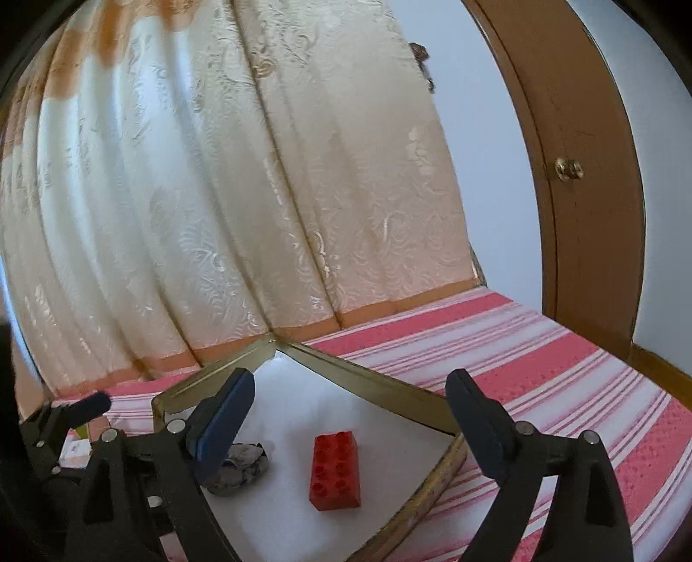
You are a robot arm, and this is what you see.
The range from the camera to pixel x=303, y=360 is 32 centimeters.
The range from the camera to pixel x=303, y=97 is 28 centimeters.
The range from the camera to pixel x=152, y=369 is 42 centimeters.
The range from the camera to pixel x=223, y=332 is 40 centimeters.
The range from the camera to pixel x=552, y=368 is 21 centimeters.
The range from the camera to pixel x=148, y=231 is 33 centimeters.
